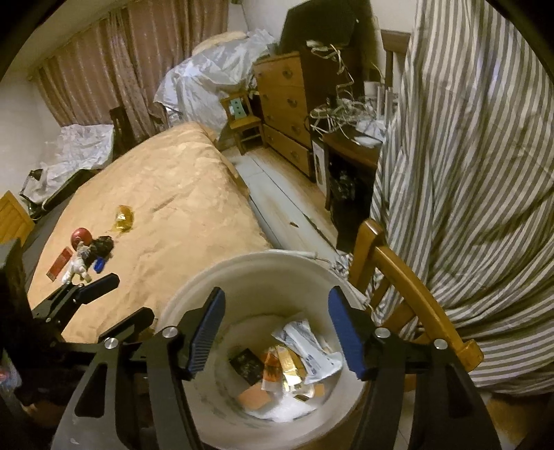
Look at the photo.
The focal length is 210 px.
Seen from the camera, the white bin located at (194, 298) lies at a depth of 0.26 meters.
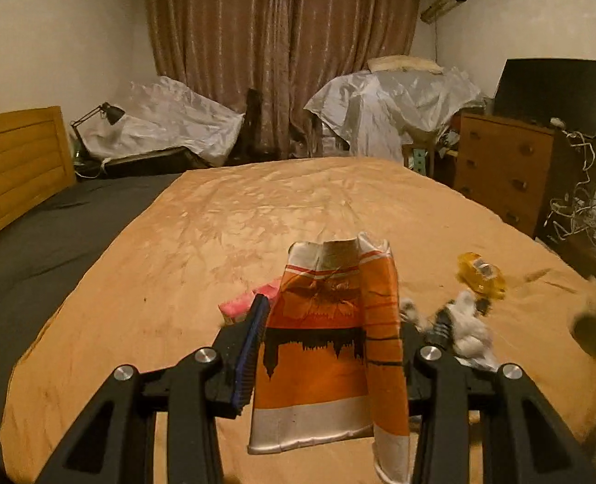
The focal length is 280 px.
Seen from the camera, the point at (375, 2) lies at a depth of 1.93 meters.
